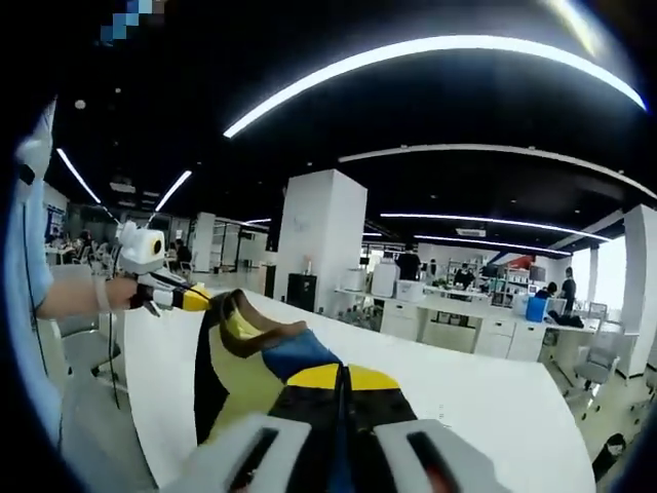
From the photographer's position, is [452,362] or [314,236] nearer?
[452,362]

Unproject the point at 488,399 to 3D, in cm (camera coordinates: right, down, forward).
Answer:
(46.8, 42.5, 45.9)

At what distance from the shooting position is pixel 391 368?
72.2 centimetres

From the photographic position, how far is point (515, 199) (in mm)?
3110

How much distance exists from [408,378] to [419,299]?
194.6 centimetres

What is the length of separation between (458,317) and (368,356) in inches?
169.91

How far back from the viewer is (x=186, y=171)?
3242mm

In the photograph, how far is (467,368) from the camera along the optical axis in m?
0.691

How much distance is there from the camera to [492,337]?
1741 millimetres

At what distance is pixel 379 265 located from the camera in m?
2.606

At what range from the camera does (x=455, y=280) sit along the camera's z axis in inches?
200.86

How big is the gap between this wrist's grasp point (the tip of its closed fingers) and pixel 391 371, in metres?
0.687

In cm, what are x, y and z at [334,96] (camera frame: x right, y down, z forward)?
(-4.9, -174.9, 176.9)

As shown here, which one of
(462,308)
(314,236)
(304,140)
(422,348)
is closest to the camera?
(422,348)

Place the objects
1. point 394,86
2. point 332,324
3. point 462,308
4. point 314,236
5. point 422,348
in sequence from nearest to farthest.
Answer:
point 422,348
point 332,324
point 394,86
point 462,308
point 314,236

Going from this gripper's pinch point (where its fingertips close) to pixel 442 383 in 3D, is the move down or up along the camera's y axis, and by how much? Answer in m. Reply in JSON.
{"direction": "down", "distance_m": 0.354}

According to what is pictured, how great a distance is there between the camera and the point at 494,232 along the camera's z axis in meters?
4.839

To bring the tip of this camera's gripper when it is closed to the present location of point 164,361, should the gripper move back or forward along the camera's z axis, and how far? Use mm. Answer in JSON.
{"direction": "forward", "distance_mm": 340}

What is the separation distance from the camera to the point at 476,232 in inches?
193.03

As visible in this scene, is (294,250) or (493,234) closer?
(294,250)

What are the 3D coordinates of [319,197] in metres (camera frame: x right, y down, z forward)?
(-0.289, -1.002, 3.190)

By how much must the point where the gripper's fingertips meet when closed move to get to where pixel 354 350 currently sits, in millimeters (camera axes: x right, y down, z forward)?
(56, 314, 739)

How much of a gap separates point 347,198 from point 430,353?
2.924m

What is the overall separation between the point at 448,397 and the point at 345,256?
2955 millimetres

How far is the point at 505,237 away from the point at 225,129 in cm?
669.5

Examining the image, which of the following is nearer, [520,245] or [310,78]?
[310,78]

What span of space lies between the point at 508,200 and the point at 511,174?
1055mm
